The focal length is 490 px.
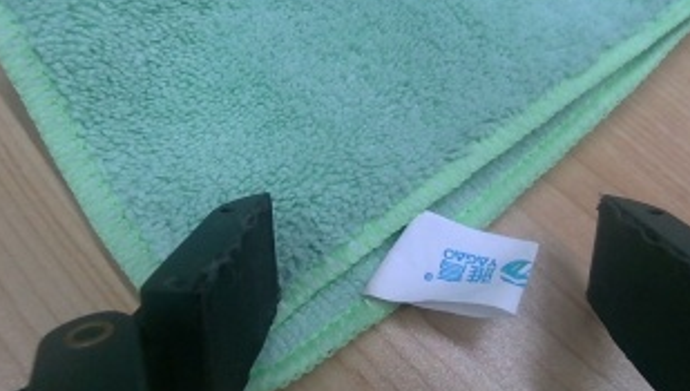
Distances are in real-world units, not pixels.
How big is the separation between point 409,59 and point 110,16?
0.08 metres

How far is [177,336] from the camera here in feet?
0.21

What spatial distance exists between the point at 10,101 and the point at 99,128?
5.0 centimetres

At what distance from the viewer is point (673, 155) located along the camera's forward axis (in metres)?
0.12

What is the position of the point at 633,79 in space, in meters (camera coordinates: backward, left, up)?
(-0.121, -0.076, 0.031)

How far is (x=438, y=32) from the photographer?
0.418ft

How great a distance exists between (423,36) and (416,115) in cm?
2.5

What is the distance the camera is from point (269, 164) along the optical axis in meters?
0.11

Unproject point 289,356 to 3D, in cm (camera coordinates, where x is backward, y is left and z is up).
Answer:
(-9.9, 1.1, -3.2)

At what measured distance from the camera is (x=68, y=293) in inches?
4.39

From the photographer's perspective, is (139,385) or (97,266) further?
(97,266)

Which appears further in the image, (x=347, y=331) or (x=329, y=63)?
(x=329, y=63)

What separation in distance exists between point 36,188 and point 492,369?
11.4 cm

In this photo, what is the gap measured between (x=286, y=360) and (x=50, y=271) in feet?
0.19

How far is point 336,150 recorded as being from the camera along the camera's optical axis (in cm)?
11.4

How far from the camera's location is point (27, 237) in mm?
118

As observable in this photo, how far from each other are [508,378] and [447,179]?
0.145ft

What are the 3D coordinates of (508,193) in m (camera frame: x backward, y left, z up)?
(-0.111, -0.038, 0.001)

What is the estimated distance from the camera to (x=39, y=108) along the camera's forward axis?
4.27 inches

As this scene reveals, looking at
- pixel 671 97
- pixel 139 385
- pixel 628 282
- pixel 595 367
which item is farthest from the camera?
pixel 671 97

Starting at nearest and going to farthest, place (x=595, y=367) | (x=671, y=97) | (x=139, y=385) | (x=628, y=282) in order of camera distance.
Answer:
(x=139, y=385) < (x=628, y=282) < (x=595, y=367) < (x=671, y=97)

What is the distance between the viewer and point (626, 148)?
11.8 cm
